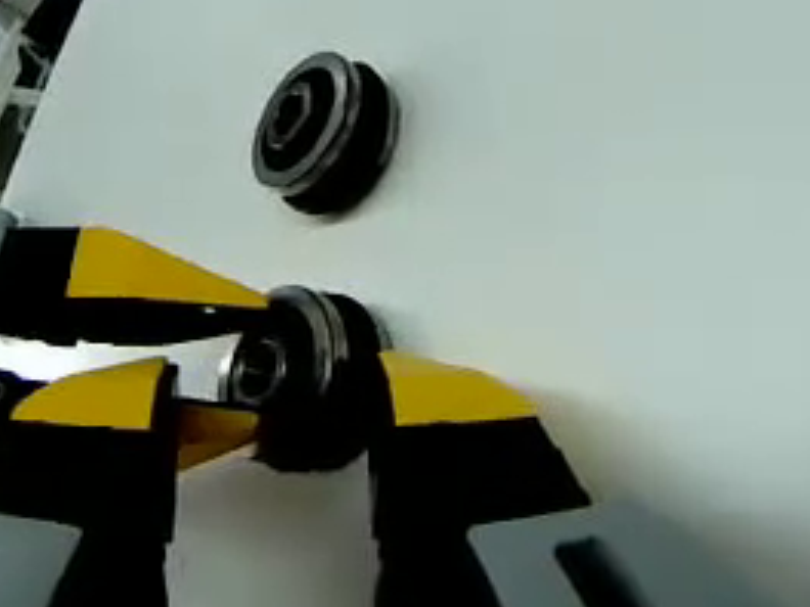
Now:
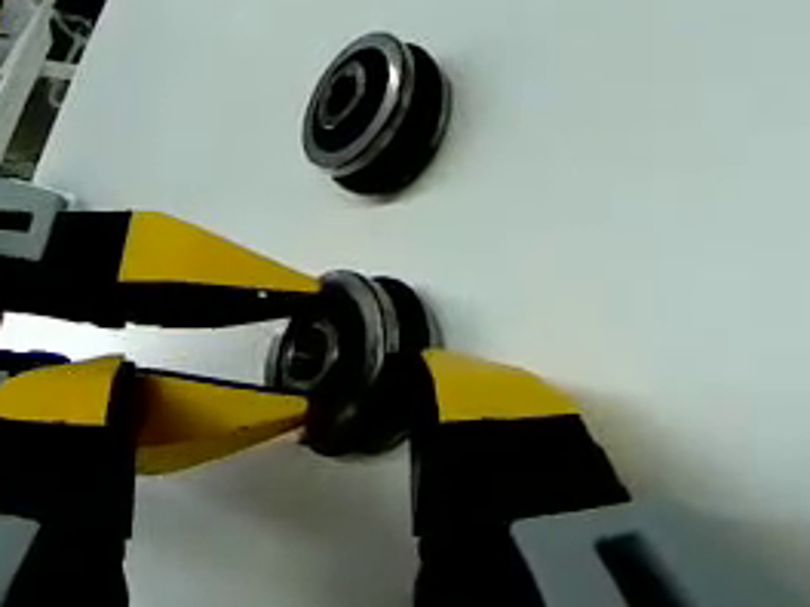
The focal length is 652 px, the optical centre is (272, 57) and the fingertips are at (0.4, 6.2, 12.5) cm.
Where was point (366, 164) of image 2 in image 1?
[313, 182]
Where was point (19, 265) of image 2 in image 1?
out of view
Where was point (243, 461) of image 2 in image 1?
[198, 476]
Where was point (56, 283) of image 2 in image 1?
[7, 300]
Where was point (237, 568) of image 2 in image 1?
[195, 582]
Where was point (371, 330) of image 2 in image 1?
[319, 343]
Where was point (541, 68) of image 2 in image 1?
[488, 83]
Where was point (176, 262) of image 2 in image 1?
[124, 277]
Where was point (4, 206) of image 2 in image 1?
out of view
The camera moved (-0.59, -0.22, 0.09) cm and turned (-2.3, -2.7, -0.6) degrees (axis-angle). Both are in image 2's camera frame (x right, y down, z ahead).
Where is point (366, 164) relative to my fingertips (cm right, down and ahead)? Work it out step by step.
Match in image 1: (313, 182)
Lens distortion: small
Corrected for the turn = (313, 182) rotated by (2.3, 2.7, 0.6) degrees = (342, 156)
Shift in x = 342 - 366 = -24 px
Pixels from centre = 342 - 272 = 70 px
Depth = (focal length × move right - pixels from centre × move ahead) / shift = (652 × (-0.59) - 70 × 0.09) / (-24) = (-384.68 - 6.3) / (-24) = -390.98 / (-24) = 16.3 cm
Right of the camera = (x - centre x) × depth / focal length = (366 - 272) × 16.3 / 652 = 2.4 cm
Down from the camera = (y - centre y) × depth / focal length = (164 - 57) × 16.3 / 652 = 2.7 cm
From the fingertips = (right, down, depth) - fingertips = (2.4, 2.7, 16.3) - (0.4, 6.2, 12.5) = (2.0, -3.5, 3.8) cm
Between the fingers? no
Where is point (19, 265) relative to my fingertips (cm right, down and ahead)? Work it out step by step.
Match in image 1: out of view, so can't triangulate
Depth ≈ 14.9 cm
Right of the camera ≈ -6.3 cm
Down from the camera ≈ 5.2 cm
From the fingertips = (right, down, depth) - fingertips = (-6.3, 5.2, 14.9) - (0.4, 6.2, 12.5) = (-6.7, -1.0, 2.4) cm
Between the fingers? no
